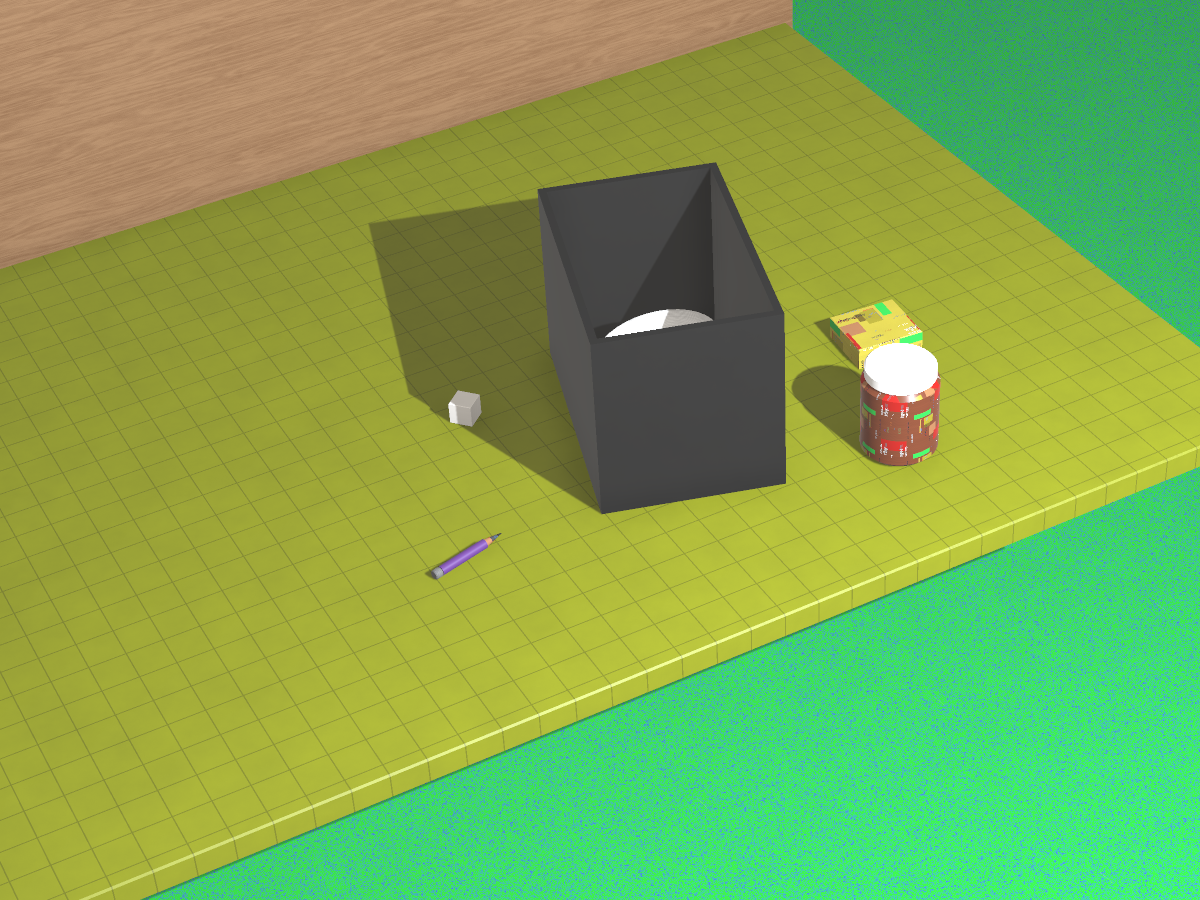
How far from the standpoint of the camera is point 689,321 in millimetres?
2807

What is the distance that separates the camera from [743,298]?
108.29 inches

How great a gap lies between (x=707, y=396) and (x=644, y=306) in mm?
303

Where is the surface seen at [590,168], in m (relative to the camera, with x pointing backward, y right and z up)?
(-3.244, -0.012, 0.355)

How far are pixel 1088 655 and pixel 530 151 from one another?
108.2cm

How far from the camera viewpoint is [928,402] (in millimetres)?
2693

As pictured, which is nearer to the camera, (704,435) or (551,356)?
(704,435)

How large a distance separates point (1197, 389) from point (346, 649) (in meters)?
0.981

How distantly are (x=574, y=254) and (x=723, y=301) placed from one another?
0.175 m

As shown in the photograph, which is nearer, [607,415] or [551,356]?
[607,415]

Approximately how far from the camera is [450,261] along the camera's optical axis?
3.095 m

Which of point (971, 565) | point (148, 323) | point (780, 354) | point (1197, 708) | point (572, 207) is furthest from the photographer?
point (971, 565)

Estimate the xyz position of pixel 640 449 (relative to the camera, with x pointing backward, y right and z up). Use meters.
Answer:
(-2.662, 0.042, 0.001)

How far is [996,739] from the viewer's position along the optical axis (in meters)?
3.503

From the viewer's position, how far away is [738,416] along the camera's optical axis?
104.75 inches

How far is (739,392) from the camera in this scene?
8.668 feet

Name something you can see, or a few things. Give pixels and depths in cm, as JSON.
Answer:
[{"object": "block", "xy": [464, 408], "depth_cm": 282.1}, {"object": "box", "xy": [873, 330], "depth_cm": 289.2}]

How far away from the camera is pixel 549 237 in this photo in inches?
108.78
